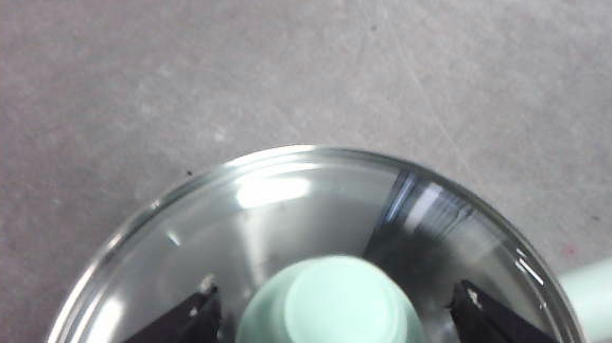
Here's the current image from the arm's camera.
What's the left/right, up/down, in/out move that gets the jaws onto the lid? A rough figure will do. Answer: Left 2 centimeters, then up 0 centimeters, then forward 6 centimeters
how far from the knob are the gripper tips right now
A rough figure will do. Answer: 2 centimeters
